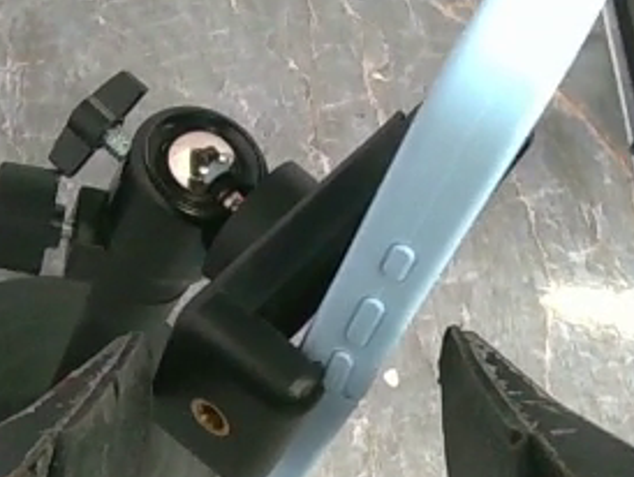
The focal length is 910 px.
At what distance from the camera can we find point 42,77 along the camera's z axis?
374mm

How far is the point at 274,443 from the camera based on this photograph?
13.7 centimetres

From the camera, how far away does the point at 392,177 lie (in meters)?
0.115

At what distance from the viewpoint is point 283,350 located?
13.2 centimetres

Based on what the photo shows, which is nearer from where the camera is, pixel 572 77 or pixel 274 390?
pixel 274 390

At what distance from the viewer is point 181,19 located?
418 mm

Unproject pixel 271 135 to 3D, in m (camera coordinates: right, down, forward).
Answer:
(-0.020, -0.046, 0.405)

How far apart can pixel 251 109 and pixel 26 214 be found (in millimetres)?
236

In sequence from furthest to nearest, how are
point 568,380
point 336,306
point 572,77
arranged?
point 572,77
point 568,380
point 336,306

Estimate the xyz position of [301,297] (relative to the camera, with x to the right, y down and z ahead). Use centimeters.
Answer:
(-0.2, 0.9, 13.8)

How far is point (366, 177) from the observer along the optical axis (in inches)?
5.65

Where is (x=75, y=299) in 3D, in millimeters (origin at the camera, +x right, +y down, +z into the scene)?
(-86, 22, 323)

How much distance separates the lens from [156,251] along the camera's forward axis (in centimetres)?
17.6

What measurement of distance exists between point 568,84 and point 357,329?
0.412 metres

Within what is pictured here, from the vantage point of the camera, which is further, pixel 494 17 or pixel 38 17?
pixel 38 17

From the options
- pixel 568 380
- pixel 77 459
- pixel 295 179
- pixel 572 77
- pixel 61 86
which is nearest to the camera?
pixel 77 459

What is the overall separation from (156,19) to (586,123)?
0.237 meters

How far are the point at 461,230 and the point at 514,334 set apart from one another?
0.301 meters

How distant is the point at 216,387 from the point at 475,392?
1.61 inches

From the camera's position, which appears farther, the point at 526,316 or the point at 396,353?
the point at 526,316

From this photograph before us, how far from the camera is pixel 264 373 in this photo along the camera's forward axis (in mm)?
131

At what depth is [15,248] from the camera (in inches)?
7.21
